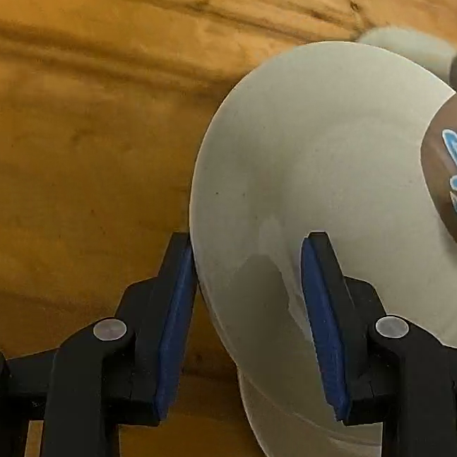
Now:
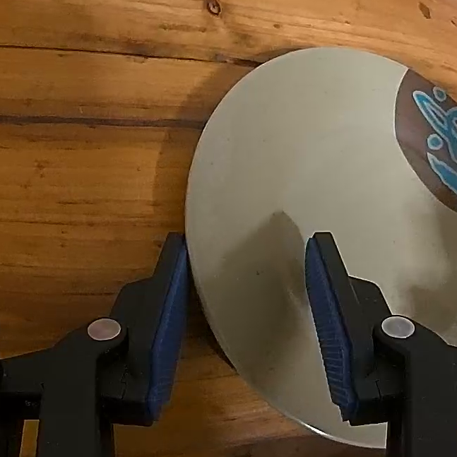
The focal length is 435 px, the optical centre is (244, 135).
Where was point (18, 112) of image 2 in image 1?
[260, 23]
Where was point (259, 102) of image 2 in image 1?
[381, 42]
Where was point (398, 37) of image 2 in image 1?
out of view
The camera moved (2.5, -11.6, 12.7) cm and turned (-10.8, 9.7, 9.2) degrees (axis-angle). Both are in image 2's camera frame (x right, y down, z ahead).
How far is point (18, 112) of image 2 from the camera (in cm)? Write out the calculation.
Match in image 1: (260, 23)
Lens distortion: too large to triangulate
Estimated depth: about 13.5 cm
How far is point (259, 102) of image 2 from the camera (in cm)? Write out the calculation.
Match in image 1: (381, 42)
Lens distortion: too large to triangulate
Estimated depth: about 14.8 cm
